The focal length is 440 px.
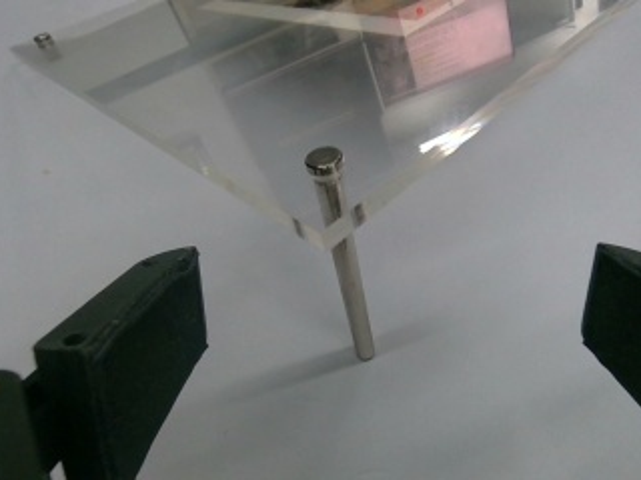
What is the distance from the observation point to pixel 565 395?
0.121m

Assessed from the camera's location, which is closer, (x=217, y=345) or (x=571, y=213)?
(x=217, y=345)

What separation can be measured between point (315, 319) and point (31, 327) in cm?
9.3

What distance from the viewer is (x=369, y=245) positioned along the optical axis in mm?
158

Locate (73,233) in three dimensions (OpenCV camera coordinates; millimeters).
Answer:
(-93, -3, 170)

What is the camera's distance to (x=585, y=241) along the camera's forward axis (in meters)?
0.153

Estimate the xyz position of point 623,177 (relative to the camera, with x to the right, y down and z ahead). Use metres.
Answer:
(0.125, -0.026, 0.170)

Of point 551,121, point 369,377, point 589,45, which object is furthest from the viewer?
point 589,45

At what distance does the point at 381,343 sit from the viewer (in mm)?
136

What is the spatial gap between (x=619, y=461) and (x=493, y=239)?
7.7 centimetres

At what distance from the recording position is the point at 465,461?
0.114 meters

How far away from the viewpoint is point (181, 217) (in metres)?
0.172

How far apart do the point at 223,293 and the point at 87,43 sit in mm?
190

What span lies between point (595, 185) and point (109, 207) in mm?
195

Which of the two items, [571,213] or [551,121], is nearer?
[571,213]

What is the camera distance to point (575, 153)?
180mm

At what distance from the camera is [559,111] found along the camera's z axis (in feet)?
0.644

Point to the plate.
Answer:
(255, 111)
